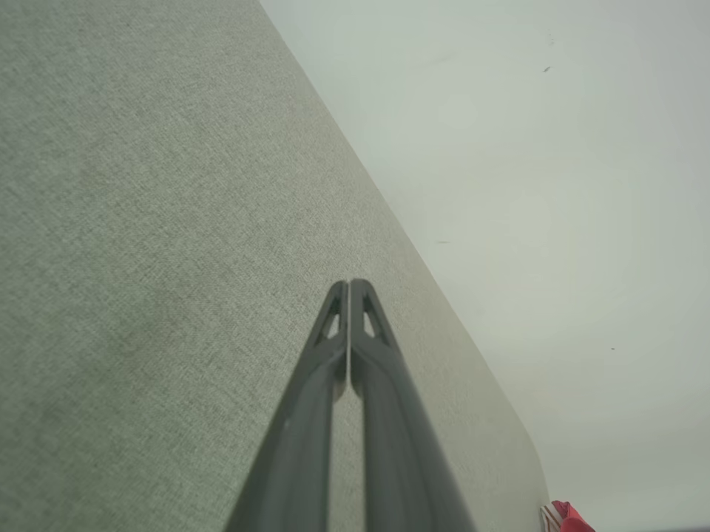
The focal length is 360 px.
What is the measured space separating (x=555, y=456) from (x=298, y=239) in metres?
1.002

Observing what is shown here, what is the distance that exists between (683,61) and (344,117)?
46.0 centimetres

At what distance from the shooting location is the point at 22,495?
0.102m

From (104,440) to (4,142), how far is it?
0.401 ft

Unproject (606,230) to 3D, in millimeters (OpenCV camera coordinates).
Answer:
(419, -59, 600)

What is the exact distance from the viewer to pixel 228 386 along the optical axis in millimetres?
173

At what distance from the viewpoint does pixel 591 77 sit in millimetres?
495

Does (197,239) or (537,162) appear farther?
(537,162)

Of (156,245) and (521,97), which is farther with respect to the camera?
(521,97)

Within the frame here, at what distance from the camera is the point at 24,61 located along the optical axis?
15.0 cm

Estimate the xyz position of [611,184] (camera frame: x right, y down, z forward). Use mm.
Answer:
(399, -127, 563)

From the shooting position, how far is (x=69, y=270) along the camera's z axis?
0.134 m

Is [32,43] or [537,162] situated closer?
[32,43]

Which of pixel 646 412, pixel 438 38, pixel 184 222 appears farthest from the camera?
pixel 646 412

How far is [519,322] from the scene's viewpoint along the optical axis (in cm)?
71.9

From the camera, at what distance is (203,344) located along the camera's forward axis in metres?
0.170

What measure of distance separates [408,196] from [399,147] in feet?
0.271

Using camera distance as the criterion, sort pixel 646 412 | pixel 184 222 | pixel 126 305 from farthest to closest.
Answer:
pixel 646 412, pixel 184 222, pixel 126 305

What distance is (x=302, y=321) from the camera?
0.234m

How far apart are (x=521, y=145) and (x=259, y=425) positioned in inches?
21.60

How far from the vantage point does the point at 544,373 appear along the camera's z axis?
778 millimetres

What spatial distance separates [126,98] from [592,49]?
562 millimetres

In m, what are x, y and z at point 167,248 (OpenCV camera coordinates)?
(-0.092, -0.009, 0.173)
